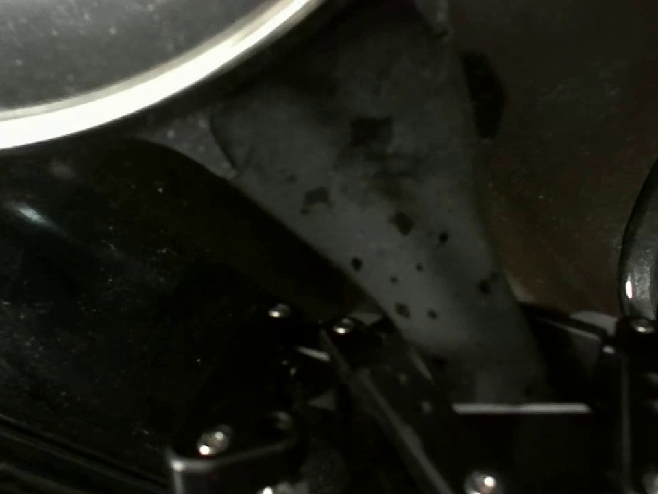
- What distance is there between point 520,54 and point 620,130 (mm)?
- 55 millimeters
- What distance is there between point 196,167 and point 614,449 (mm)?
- 171 millimeters
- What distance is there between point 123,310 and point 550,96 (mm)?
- 207 millimeters
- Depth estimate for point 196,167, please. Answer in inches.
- 7.9 inches
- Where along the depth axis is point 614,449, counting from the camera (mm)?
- 72 millimeters
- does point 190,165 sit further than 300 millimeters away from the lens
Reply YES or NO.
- NO
